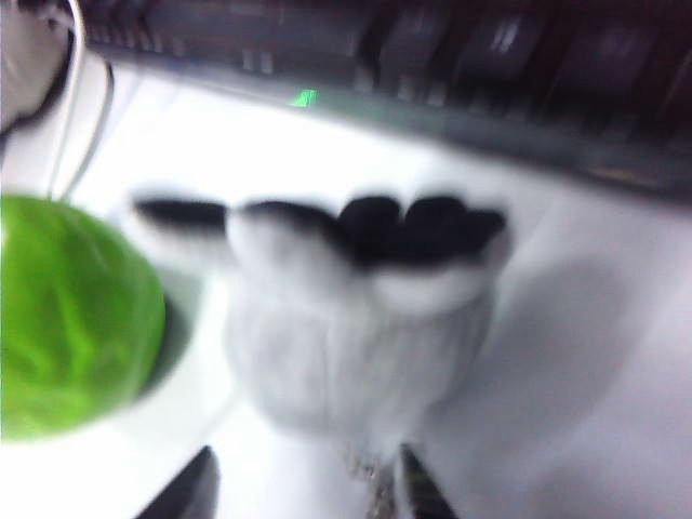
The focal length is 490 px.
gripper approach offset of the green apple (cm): 5.0
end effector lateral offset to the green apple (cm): 6.9 to the left
